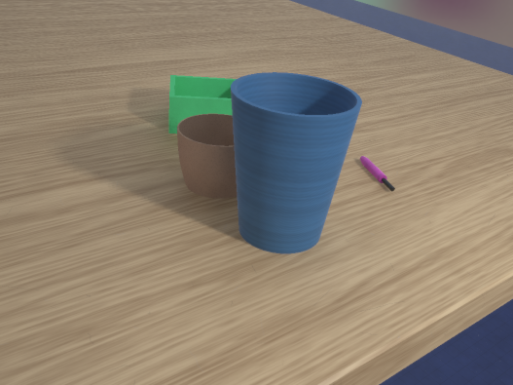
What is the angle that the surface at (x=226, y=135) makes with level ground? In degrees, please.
83°
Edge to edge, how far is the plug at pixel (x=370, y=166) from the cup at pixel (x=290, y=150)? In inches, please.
3 in
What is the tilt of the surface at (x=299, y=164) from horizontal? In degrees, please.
83°
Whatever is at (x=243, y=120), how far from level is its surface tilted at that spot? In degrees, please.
83°
